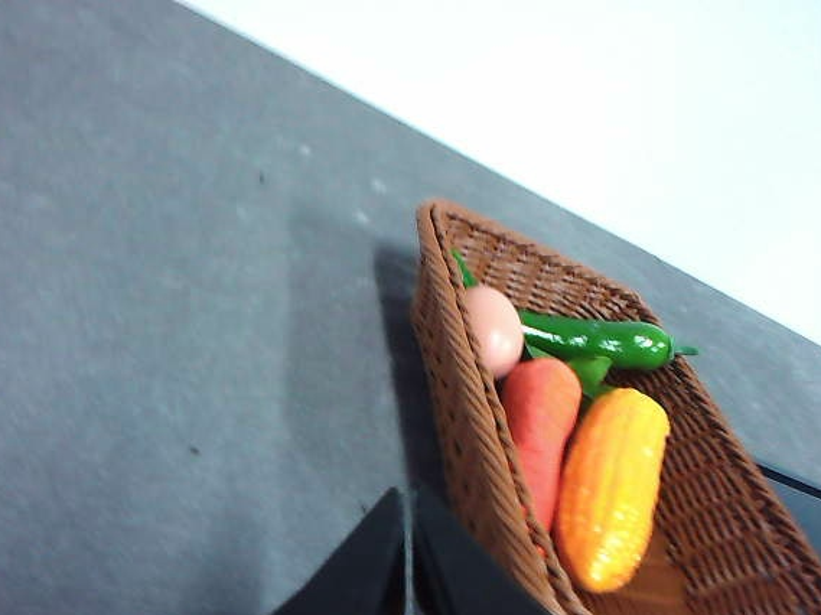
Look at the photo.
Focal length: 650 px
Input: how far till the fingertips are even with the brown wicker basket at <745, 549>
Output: 174mm.
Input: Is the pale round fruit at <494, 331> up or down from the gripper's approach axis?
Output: Down.
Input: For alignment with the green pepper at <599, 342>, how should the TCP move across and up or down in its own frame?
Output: Right by 120mm, down by 73mm.
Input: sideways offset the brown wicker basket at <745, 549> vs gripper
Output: Right by 170mm.
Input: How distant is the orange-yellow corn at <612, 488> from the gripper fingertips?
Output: 194mm.
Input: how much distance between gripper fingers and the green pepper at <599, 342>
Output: 320mm.
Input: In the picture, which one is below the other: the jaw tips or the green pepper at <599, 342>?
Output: The jaw tips.
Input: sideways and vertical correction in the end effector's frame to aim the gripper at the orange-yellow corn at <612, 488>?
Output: Right by 89mm, down by 90mm.
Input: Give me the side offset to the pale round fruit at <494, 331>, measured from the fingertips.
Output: Right by 46mm.
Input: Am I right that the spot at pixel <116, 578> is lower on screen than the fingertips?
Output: Yes.
